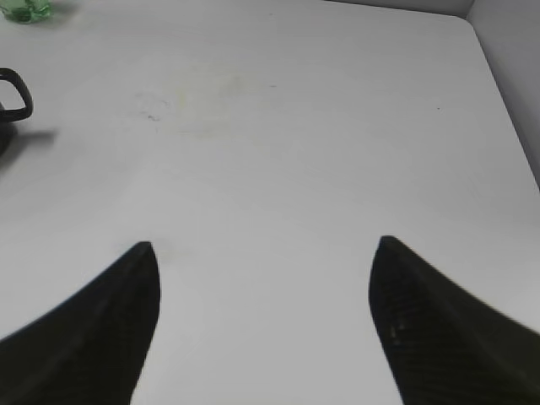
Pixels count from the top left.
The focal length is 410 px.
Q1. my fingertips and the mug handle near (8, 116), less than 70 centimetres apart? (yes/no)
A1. Yes.

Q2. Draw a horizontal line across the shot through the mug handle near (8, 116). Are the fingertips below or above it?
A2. Below.

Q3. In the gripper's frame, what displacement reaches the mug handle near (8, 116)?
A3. 23.0 centimetres to the left / 2.5 centimetres down / 27.9 centimetres forward.

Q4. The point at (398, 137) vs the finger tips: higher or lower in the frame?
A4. Higher.

